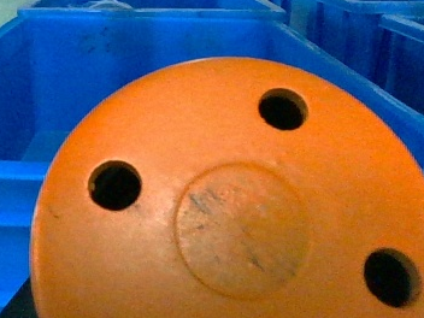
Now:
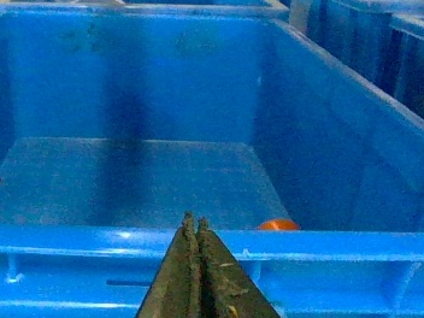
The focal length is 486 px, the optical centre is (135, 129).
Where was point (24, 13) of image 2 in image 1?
[45, 17]
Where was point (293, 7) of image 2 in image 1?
[293, 11]
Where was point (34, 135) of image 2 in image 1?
[53, 129]
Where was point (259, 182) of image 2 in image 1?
hidden
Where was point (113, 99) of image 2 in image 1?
hidden
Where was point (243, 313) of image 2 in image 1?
on the gripper
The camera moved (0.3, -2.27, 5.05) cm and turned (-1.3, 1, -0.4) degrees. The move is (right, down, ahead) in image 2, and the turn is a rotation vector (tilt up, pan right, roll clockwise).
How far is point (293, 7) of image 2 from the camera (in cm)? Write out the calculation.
In image 1: (293, 11)
Lens distortion: small
Without the rotation = (293, 11) rotated by (1.3, -1, 0.4) degrees = (285, 1)
Disparity in x = 285 - 293 = -8 px, too small to triangulate
Estimated depth ≈ 85.6 cm
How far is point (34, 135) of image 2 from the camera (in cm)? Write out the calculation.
In image 1: (53, 129)
Lens distortion: small
Without the rotation = (53, 129) rotated by (1.3, -1, 0.4) degrees = (44, 117)
Disparity in y = 117 - 135 = -18 px
Pixels from centre = 117 - 129 = -12 px
Depth = (focal length × move down - pixels from centre × move ahead) / disparity = (486 × (-2.27) - (-12) × 5.05) / (-18) = (-1103.22 - (-60.6)) / (-18) = -1042.62 / (-18) = 57.9 cm
